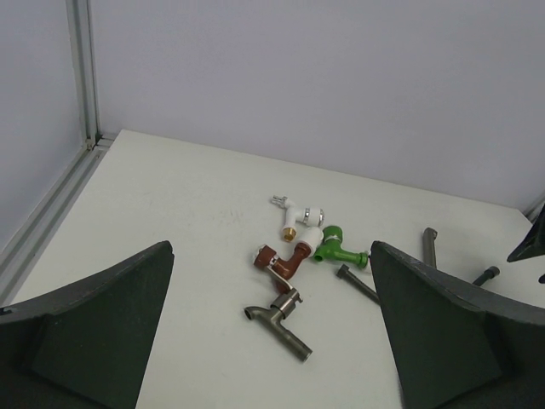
Question: Could you estimate how far the spot at pixel [136, 242] is from the camera in millimeters?
Answer: 524

Question: What's the camera's distance to the spot at pixel [320, 92] in millimeters?
Answer: 712

Question: distance from camera to the spot at pixel [509, 194] in millimeters?
Answer: 925

Question: What's the distance to the spot at pixel [451, 58] from the camera position in millimeters?
Answer: 676

Question: How far from the camera would you say the spot at pixel [456, 60] is in millimeters?
Answer: 681

Question: Please report the distance between the lens and the spot at pixel [183, 90]. I need it in millimeters.
Answer: 697

Question: Depth estimate for the spot at pixel [4, 262], please. I need it in millimeters.
Answer: 481

Question: Q: distance between the spot at pixel [456, 60] and the spot at pixel [183, 90] in millimeters?
Answer: 569

